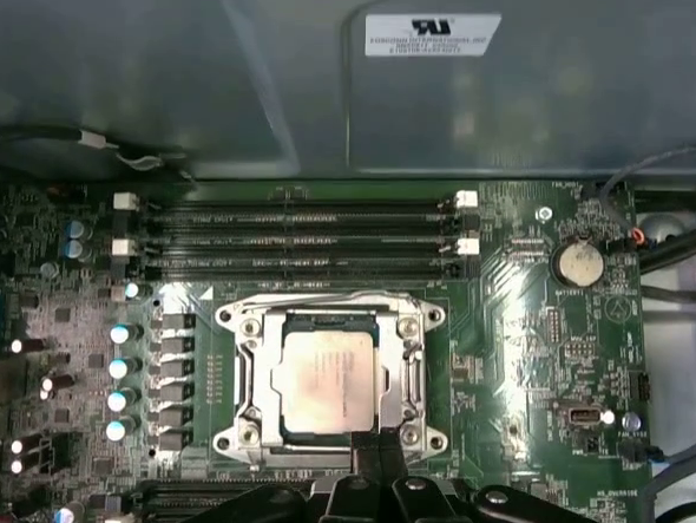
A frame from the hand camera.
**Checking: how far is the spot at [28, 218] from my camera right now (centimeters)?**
21.6 cm

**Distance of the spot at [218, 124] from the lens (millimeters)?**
165 mm

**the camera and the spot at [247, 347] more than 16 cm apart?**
yes

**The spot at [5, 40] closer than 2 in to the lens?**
no

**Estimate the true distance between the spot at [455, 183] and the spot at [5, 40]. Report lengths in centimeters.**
16.9 cm

